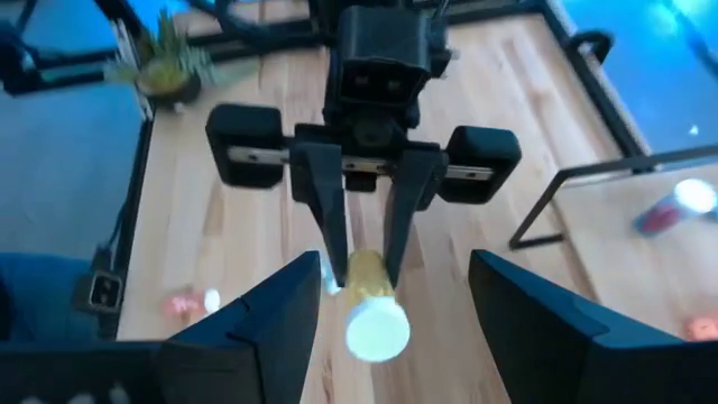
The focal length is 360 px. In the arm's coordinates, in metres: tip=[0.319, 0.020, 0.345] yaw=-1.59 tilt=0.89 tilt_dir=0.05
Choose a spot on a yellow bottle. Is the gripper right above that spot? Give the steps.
Yellow bottle: pixel (377, 321)
Where the gripper would land: (403, 373)
Error right in the image ≈ -0.010 m
Error up in the image ≈ -0.010 m, after correcting for the viewing angle (in raw pixels, the point is above the landing spot)
Image right, in the arm's axes = (cos(yaw), sin(yaw)) = (cos(-1.59), sin(-1.59)) = (-0.019, -1.000)
Image up, in the arm's axes = (-sin(yaw), cos(yaw)) = (1.000, -0.019)
Move = error right · image right + error up · image up = -0.010 · (-0.019, -1.000) + (-0.010) · (1.000, -0.019) = (-0.010, 0.010) m
Target = tip + move = (0.319, 0.020) + (-0.010, 0.010) = (0.309, 0.030) m
Length of the move = √((-0.010)² + 0.010²) = 0.014 m
Lined up (within 0.02 m)? 0.014 < 0.02, so yes
